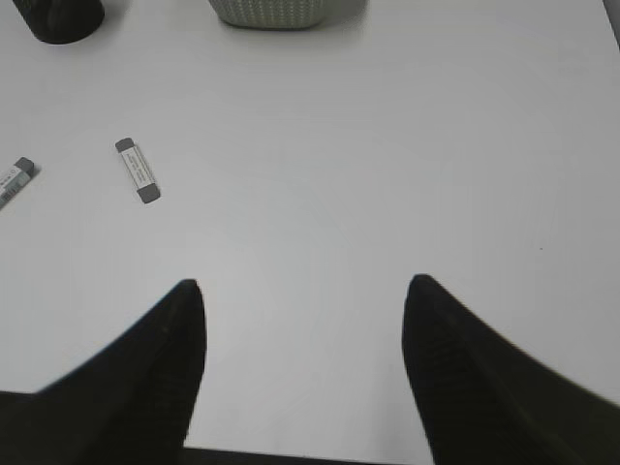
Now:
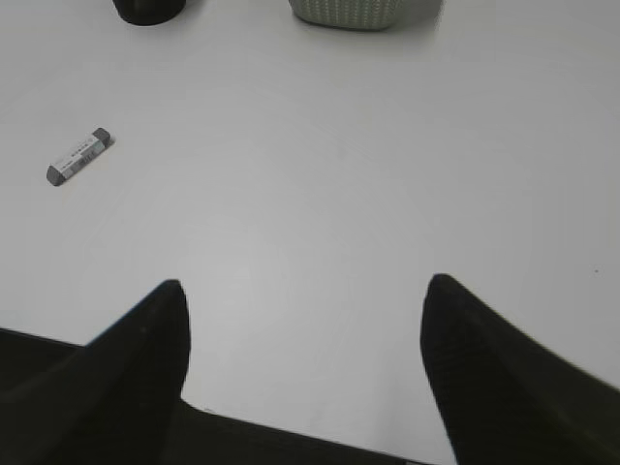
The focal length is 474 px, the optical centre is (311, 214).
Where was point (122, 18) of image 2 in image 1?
[36, 37]
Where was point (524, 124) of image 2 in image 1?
[457, 111]
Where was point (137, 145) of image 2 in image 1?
[65, 171]
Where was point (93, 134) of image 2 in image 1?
[15, 165]
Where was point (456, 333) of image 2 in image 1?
on the gripper
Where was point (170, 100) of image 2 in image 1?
[97, 119]
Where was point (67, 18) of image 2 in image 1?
out of view
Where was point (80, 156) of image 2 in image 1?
[4, 190]
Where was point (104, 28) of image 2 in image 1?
[18, 50]
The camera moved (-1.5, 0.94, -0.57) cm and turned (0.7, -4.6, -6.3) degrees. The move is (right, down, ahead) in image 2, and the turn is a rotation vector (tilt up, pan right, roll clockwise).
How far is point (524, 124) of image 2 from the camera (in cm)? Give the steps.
In image 1: (457, 111)
Lens distortion: small
Corrected for the turn = (457, 111) rotated by (-0.7, 4.6, 6.3) degrees = (510, 133)
Shift in x = 510 - 524 = -14 px
Pixels from centre = 510 - 311 = 199 px
Depth = (focal length * move right - pixels from centre * move ahead) / shift = (474 * (-1.5) - 199 * (-0.57)) / (-14) = (-711 - (-113.43)) / (-14) = -597.57 / (-14) = 42.7 cm
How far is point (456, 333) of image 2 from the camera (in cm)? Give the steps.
In image 1: it moves with the camera, so can't triangulate
Depth by eye: about 9.8 cm
